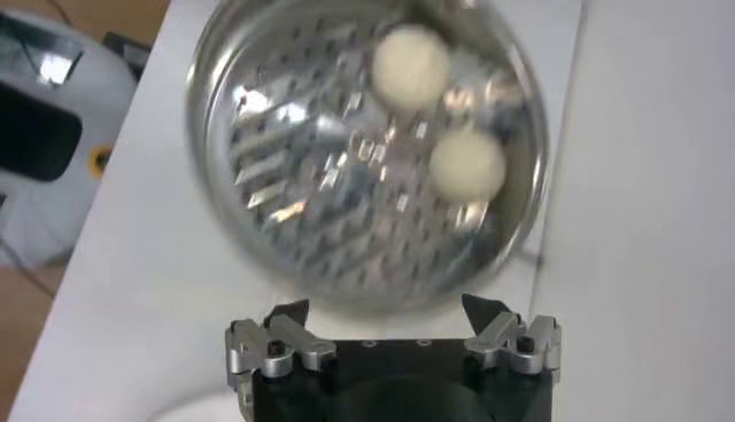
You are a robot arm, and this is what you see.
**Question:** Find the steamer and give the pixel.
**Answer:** (309, 172)

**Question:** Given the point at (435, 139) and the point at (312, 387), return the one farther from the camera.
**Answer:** the point at (435, 139)

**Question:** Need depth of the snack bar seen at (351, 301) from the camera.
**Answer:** I can't spot any snack bar.

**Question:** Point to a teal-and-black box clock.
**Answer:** I don't see any teal-and-black box clock in this image.

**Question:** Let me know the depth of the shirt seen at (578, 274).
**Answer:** No shirt in view, so I can't say.

